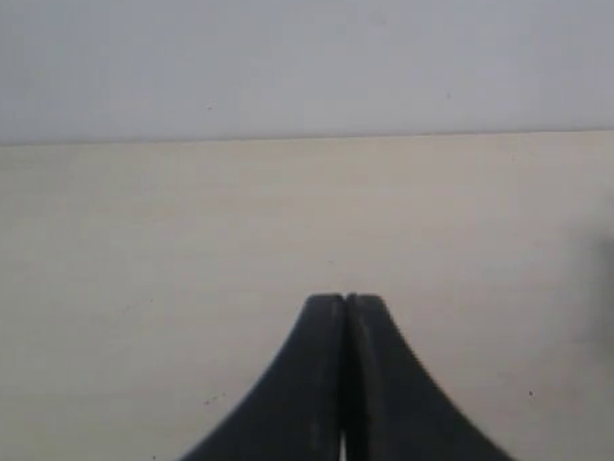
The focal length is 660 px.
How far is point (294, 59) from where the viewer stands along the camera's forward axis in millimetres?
677

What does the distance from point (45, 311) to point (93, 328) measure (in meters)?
0.043

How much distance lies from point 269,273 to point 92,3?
332 mm

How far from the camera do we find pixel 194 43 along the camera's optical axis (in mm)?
661

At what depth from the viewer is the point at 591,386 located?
0.403 metres

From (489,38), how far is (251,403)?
2.197 ft

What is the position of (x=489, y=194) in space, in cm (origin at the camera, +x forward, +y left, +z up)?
(60.9, -17.1, 3.4)

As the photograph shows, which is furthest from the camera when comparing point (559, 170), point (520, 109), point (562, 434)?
point (520, 109)

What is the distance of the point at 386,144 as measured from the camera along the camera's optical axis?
70.9 centimetres

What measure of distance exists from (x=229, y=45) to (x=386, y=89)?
0.569ft

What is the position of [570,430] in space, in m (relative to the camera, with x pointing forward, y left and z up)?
(0.375, -0.146, -0.110)

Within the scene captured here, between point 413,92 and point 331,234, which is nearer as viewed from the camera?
point 331,234

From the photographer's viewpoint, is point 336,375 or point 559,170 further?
point 559,170

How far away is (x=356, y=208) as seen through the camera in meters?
0.589

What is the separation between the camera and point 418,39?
674mm

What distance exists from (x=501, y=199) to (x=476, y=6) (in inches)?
8.33

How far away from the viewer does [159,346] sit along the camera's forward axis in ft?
1.440

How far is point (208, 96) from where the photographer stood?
693 millimetres

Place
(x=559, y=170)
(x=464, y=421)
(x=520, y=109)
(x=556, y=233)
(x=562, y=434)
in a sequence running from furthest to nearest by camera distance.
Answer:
(x=520, y=109) → (x=559, y=170) → (x=556, y=233) → (x=562, y=434) → (x=464, y=421)

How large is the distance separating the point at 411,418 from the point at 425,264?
1.451ft

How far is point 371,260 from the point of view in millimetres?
518

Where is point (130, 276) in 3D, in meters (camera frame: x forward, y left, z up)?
(0.505, 0.130, -0.033)
